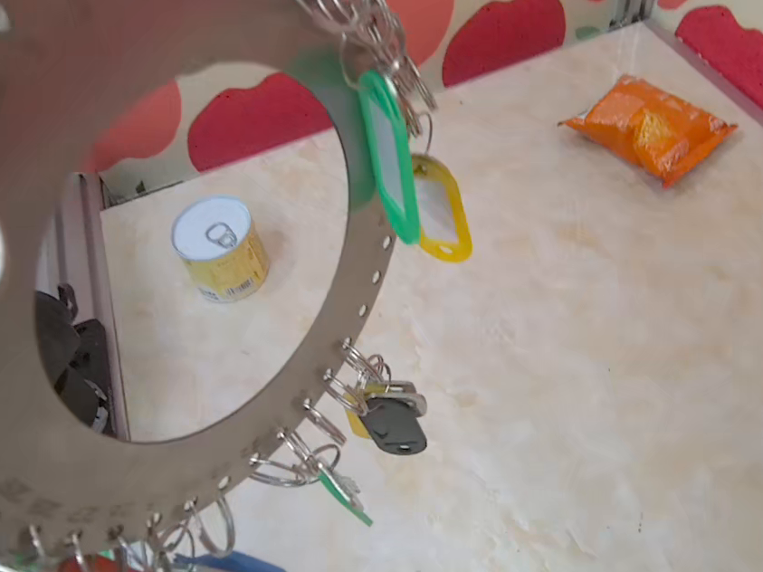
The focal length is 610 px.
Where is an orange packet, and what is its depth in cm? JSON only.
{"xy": [640, 121], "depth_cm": 61.6}
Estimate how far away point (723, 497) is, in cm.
45.2
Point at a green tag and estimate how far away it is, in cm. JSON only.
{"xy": [386, 132], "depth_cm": 15.0}
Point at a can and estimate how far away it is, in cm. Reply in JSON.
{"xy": [217, 242], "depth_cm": 55.3}
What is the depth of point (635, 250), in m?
0.586
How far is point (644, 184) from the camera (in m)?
0.633
